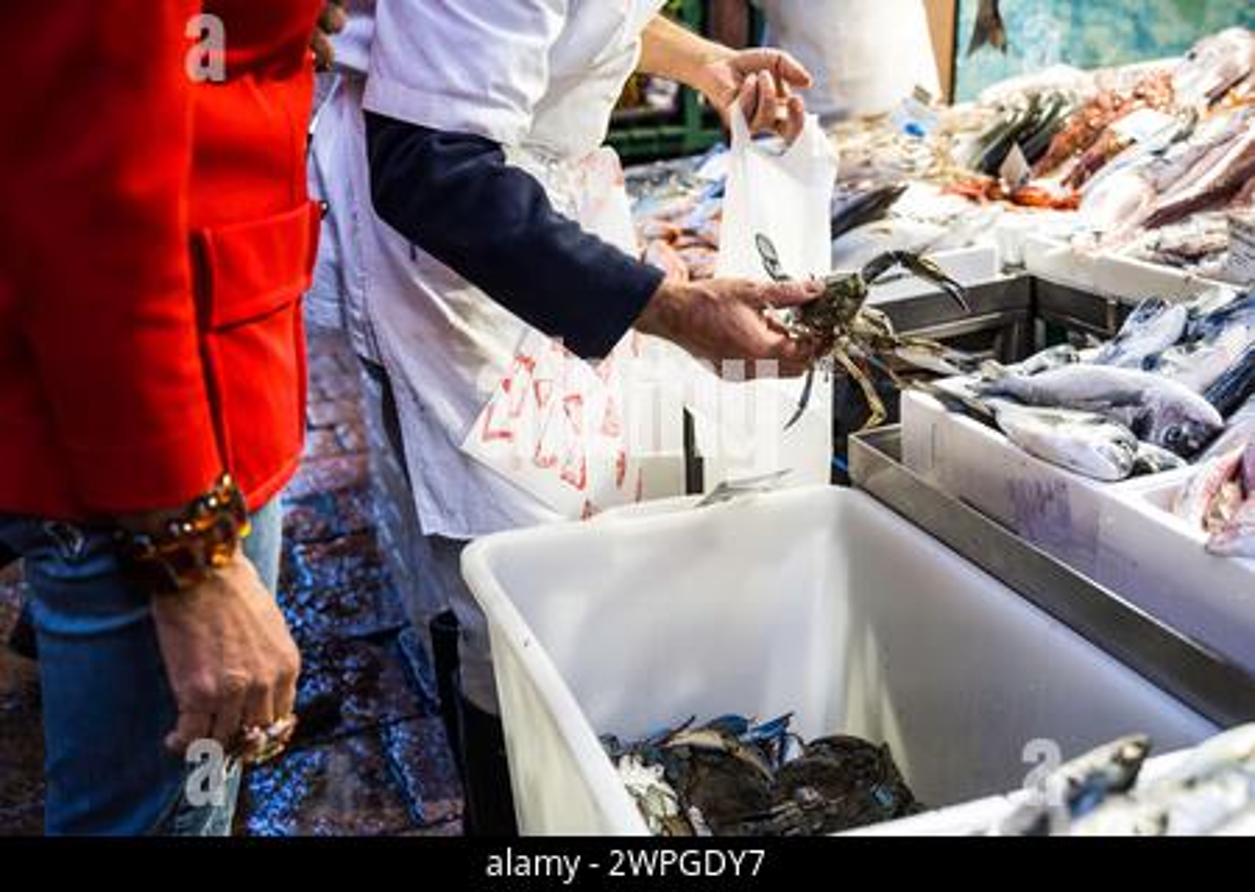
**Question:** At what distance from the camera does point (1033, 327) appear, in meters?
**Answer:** 2.58 m

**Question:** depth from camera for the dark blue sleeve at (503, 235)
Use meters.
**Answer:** 1.79 m

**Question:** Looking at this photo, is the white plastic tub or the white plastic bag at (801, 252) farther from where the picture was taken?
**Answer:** the white plastic bag

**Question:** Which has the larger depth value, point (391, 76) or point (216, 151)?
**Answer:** point (391, 76)

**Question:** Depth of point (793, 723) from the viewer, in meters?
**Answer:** 1.80 m

